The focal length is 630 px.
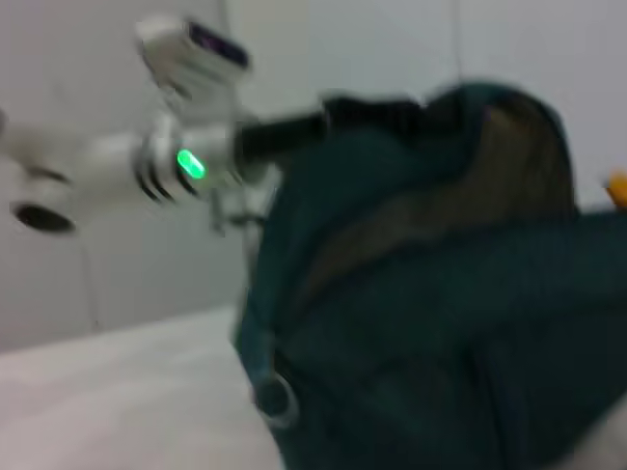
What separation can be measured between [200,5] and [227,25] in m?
0.063

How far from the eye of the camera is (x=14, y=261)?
1.212m

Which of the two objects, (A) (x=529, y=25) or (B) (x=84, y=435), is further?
(A) (x=529, y=25)

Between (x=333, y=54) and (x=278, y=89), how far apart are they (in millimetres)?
208

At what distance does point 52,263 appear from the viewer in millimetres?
1238

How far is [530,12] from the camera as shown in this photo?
2.072ft

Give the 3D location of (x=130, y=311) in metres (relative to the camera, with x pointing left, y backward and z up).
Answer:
(0.384, -1.323, -0.161)

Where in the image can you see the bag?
[443,332]

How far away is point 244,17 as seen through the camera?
1.230 metres

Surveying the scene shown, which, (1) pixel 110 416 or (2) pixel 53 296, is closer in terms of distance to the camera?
(1) pixel 110 416

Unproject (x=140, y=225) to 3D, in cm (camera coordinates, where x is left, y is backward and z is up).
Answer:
(35.4, -129.2, 1.9)

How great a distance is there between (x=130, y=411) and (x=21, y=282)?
2.663 feet

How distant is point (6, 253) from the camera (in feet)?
3.950

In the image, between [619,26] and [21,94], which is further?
[21,94]

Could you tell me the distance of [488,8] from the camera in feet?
2.228

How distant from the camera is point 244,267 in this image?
140.4 centimetres

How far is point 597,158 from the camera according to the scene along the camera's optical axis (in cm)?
58.9

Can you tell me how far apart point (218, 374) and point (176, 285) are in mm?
800
